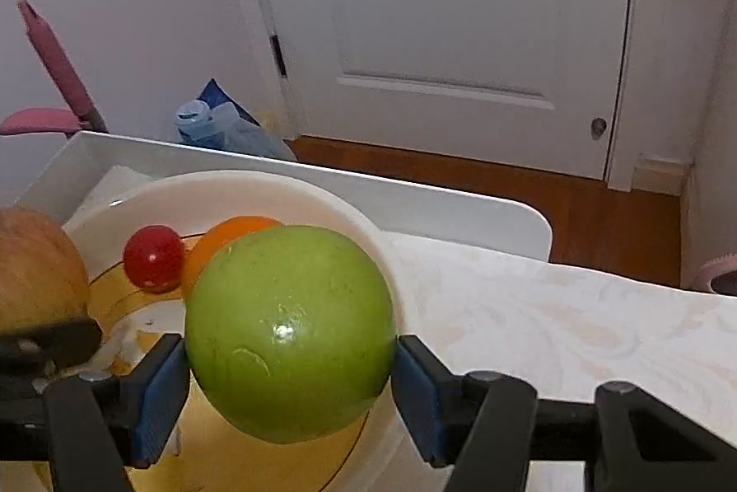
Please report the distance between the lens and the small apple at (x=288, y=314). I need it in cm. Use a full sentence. The distance between the lens and the small apple at (x=288, y=314) is 12.1 cm.
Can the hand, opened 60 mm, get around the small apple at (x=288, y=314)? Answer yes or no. Yes.
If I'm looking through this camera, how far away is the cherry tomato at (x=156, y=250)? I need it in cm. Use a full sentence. Relative to the camera, the cherry tomato at (x=156, y=250) sits at a depth of 28.5 cm.
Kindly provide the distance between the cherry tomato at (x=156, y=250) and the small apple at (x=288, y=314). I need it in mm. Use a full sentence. A straight line from the cherry tomato at (x=156, y=250) to the small apple at (x=288, y=314) would be 176 mm long.
